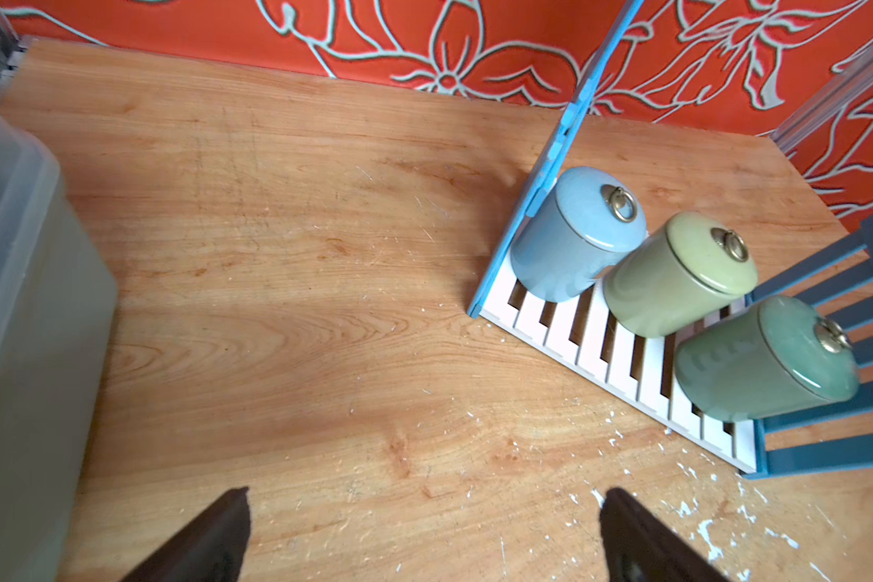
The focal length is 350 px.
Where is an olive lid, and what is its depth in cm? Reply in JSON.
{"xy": [710, 250], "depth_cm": 27.7}
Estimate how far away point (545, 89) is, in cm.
53.1
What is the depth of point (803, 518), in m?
0.314
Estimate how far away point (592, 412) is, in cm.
31.4
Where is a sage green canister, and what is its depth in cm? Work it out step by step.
Pixel: (773, 361)
Edge pixels: (752, 306), (775, 414)
Size in pixels = √((775 − 752)² + (414 − 306)²) = 110 px
Actual size ≈ 8.4 cm
Distance = focal length × actual size / size in pixels = 350 × 8.4 / 110 = 26.7 cm
